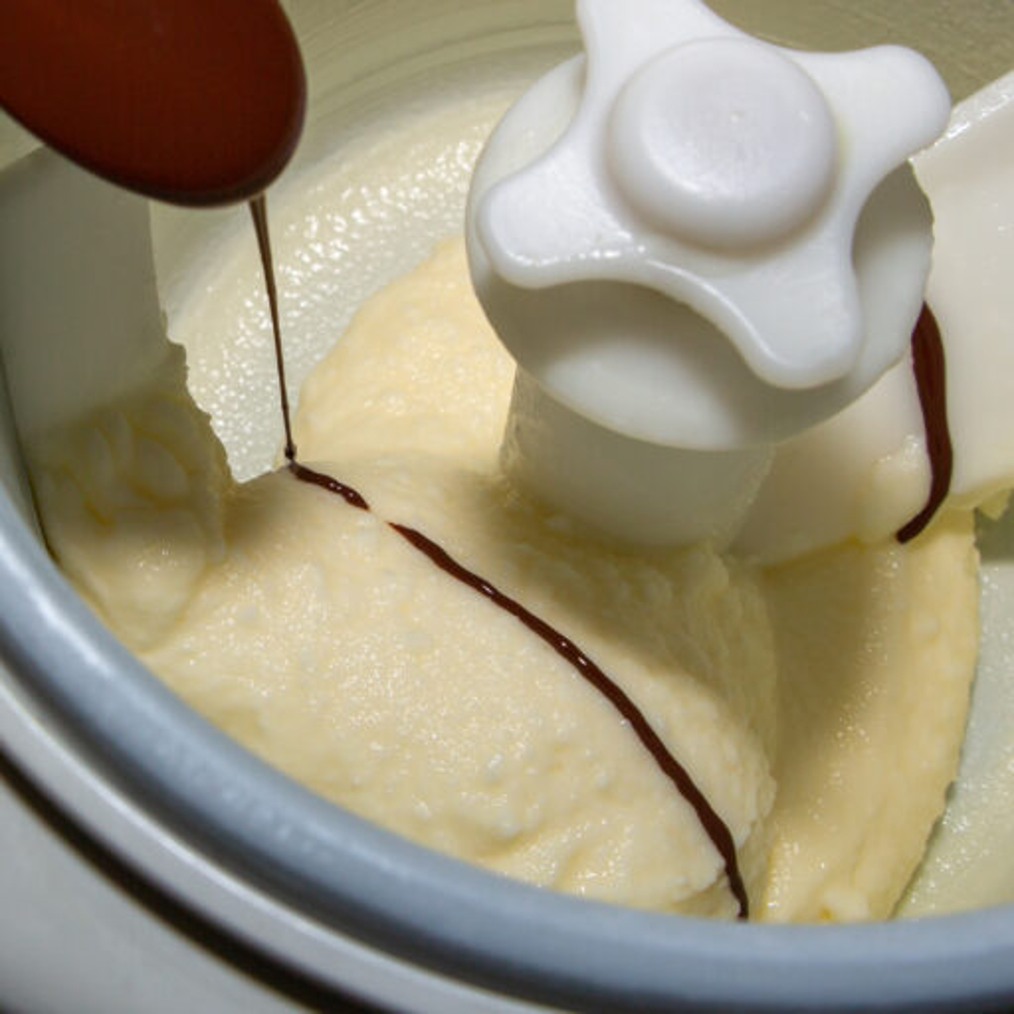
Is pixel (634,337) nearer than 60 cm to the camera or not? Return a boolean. true
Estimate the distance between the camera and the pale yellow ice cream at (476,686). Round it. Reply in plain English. The camera is separated from the pale yellow ice cream at (476,686) by 30 cm.
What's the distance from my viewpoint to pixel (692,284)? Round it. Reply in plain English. Along the camera's viewing axis, pixel (692,284) is 27 cm out.
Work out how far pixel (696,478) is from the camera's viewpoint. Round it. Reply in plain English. The camera depth at pixel (696,478) is 30 cm.
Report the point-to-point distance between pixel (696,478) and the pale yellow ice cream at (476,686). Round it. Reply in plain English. The vector from pixel (696,478) to the pale yellow ice cream at (476,686) has a length of 4 cm.
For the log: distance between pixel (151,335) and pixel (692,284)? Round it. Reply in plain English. Pixel (151,335) and pixel (692,284) are 7 cm apart.
